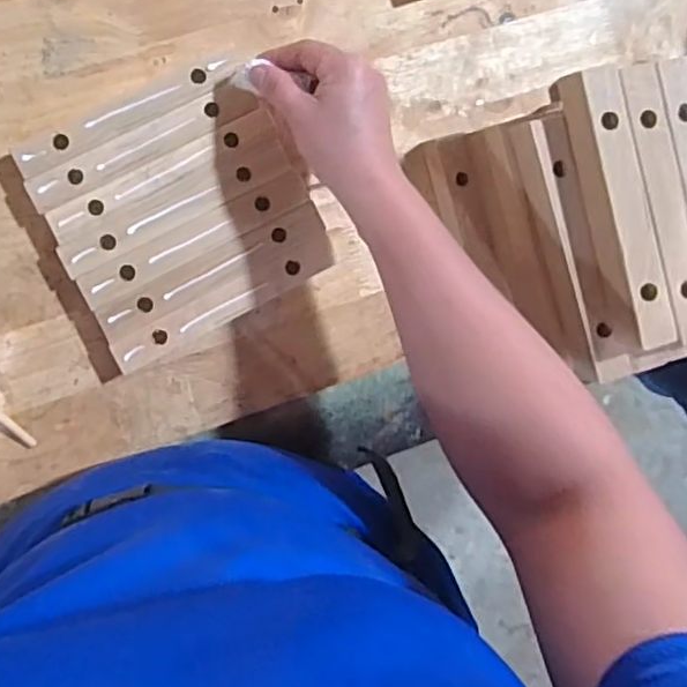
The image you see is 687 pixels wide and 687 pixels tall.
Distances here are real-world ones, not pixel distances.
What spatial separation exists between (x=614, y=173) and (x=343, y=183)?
0.167 meters

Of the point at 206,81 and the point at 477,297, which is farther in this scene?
the point at 206,81

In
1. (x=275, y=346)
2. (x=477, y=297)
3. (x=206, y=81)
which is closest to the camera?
(x=477, y=297)

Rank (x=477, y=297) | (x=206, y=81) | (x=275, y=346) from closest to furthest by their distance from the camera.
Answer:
(x=477, y=297) → (x=206, y=81) → (x=275, y=346)

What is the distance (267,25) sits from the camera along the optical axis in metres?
0.476

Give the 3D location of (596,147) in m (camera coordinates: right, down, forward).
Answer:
(0.152, -0.127, 0.434)

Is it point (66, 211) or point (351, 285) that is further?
point (351, 285)

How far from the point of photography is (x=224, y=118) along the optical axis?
0.454 meters

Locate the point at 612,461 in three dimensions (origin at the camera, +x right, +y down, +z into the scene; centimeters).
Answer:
(12.5, 5.0, 37.3)

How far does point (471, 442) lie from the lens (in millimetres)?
400

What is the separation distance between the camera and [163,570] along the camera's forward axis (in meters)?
0.310

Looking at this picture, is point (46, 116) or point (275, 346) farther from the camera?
point (275, 346)

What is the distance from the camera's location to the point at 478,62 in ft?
1.742

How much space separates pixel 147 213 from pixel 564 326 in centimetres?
29.9

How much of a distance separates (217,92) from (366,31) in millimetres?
134

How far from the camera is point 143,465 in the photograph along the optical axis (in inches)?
17.35

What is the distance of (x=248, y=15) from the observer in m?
0.470

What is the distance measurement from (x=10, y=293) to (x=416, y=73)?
0.356 meters

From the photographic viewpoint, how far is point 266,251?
18.98 inches

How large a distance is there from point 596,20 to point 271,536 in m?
0.477

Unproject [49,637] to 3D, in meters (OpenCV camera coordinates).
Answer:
(-0.105, 0.101, 0.241)

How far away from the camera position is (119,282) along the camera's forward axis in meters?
0.454

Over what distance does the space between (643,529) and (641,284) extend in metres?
0.166
